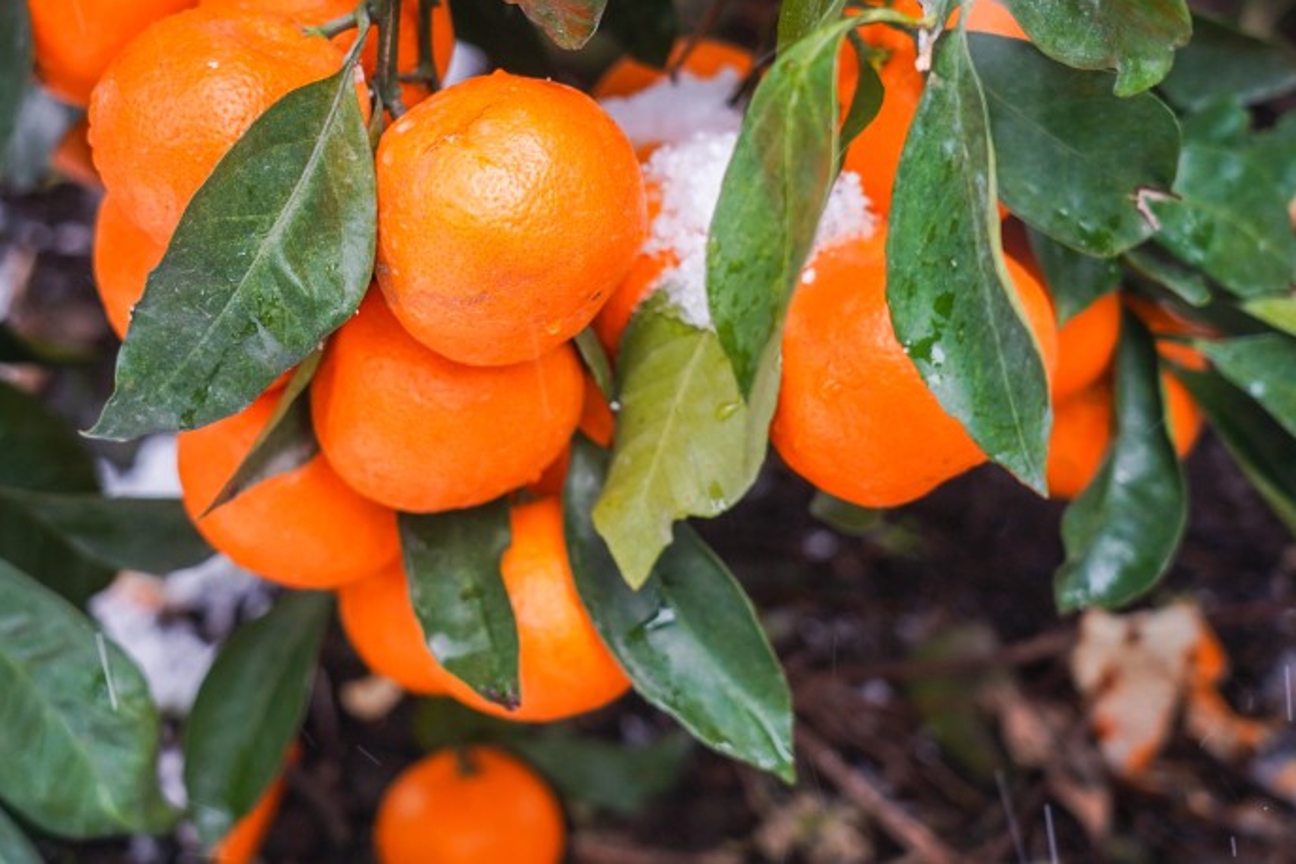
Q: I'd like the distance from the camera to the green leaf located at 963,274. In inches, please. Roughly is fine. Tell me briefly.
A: Maybe 19 inches.
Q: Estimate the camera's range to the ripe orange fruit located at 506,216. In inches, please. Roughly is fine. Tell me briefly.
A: About 19 inches.
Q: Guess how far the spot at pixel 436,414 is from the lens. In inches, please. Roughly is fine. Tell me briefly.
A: That's 21 inches.
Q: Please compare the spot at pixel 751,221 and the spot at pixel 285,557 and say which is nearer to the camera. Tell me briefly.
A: The spot at pixel 751,221 is nearer the lens.
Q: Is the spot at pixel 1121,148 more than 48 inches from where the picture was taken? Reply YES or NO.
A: NO
